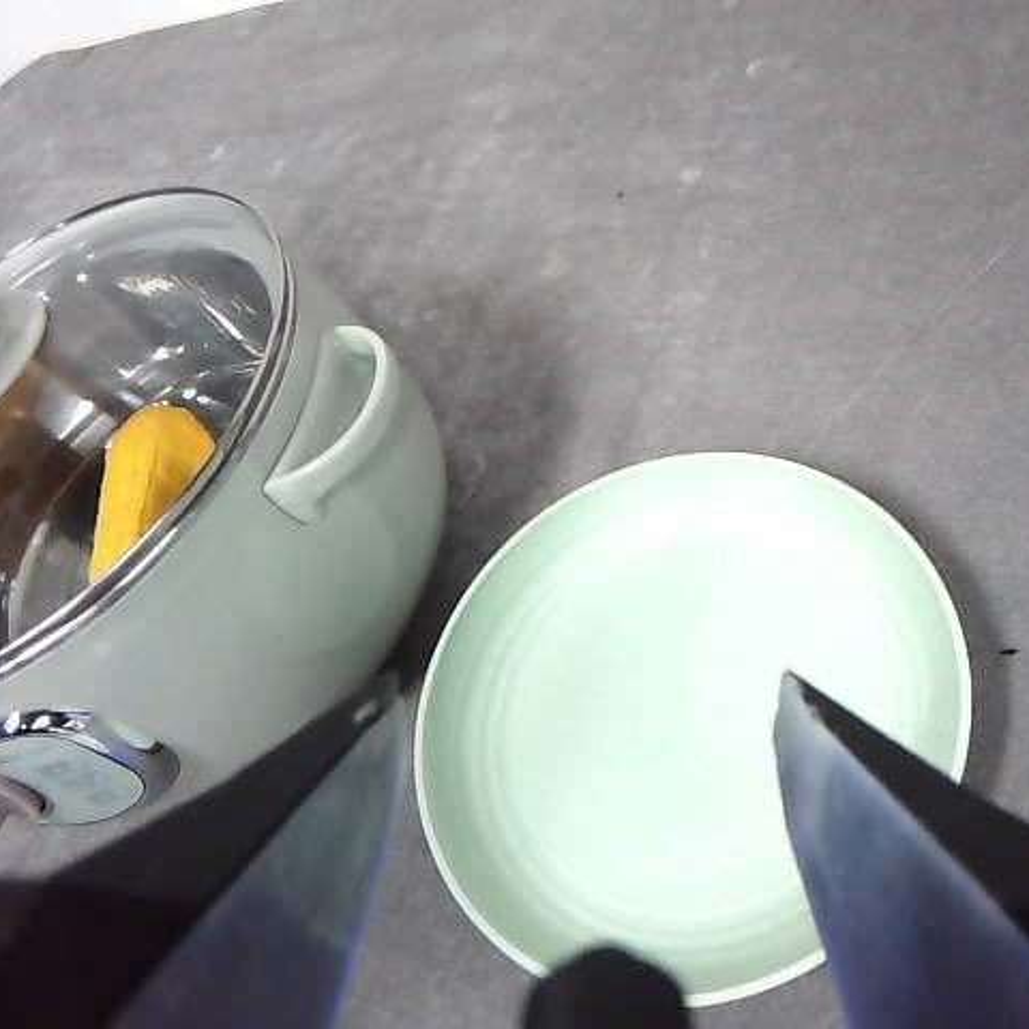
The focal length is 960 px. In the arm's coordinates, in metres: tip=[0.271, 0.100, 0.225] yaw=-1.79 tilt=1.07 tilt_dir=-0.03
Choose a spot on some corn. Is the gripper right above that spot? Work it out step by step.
Corn: pixel (148, 485)
Where the gripper would land: (812, 1016)
Gap right in the image ≈ -0.237 m
Gap up in the image ≈ 0.197 m
Image right, in the arm's axes = (cos(yaw), sin(yaw)) = (cos(-1.79), sin(-1.79)) = (-0.217, -0.976)
Image up, in the arm's axes = (-sin(yaw), cos(yaw)) = (0.976, -0.217)
Move = gap right × image right + gap up × image up = -0.237 × (-0.217, -0.976) + 0.197 × (0.976, -0.217) = (0.244, 0.189) m
Goal = tip + move = (0.271, 0.100) + (0.244, 0.189) = (0.515, 0.289) m
Distance to move = √(0.244² + 0.189²) = 0.309 m
Lined up (within 0.02 m)? 0.309 ≥ 0.02, so no
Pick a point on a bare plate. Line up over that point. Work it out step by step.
Bare plate: pixel (695, 717)
Where the gripper would land: (812, 1016)
Gap right in the image ≈ -0.028 m
Gap up in the image ≈ 0.096 m
Image right, in the arm's axes = (cos(yaw), sin(yaw)) = (cos(-1.79), sin(-1.79)) = (-0.217, -0.976)
Image up, in the arm's axes = (-sin(yaw), cos(yaw)) = (0.976, -0.217)
Move = gap right × image right + gap up × image up = -0.028 × (-0.217, -0.976) + 0.096 × (0.976, -0.217) = (0.100, 0.006) m
Goal = tip + move = (0.271, 0.100) + (0.100, 0.006) = (0.371, 0.106) m
Distance to move = √(0.100² + 0.006²) = 0.100 m
Lined up before moving (within 0.02 m)? 0.100 ≥ 0.02, so no
